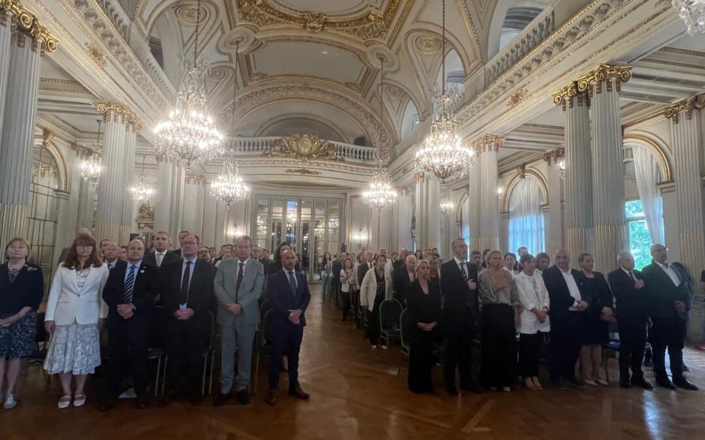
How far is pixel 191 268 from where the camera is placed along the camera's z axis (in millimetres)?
3578

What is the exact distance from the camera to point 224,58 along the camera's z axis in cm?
1167

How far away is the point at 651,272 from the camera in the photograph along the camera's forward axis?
4.35 meters

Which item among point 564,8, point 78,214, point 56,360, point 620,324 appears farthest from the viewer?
point 78,214

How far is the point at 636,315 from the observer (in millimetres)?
4238

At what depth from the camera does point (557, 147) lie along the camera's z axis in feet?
31.9

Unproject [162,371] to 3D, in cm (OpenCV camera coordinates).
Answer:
(-191, 152, 400)

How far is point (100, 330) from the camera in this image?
3.63m

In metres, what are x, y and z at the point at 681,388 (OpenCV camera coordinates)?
(3.39, 1.74, 4.12)

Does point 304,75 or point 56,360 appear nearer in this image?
point 56,360

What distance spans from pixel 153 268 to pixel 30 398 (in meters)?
1.50

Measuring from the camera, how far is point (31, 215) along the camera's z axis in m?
9.03

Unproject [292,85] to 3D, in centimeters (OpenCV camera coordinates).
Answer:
(-217, -488, 1449)

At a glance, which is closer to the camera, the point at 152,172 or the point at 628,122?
the point at 628,122

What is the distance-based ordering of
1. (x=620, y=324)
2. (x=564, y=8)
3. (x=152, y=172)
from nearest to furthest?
1. (x=620, y=324)
2. (x=564, y=8)
3. (x=152, y=172)

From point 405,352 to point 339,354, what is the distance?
0.90 meters

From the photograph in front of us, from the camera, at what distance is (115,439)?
2723 mm

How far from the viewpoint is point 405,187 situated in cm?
1437

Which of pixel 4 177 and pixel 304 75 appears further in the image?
pixel 304 75

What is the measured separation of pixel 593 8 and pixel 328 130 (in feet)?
39.1

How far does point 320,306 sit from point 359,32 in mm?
7471

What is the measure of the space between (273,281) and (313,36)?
31.0 feet

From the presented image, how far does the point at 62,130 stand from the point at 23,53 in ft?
19.4
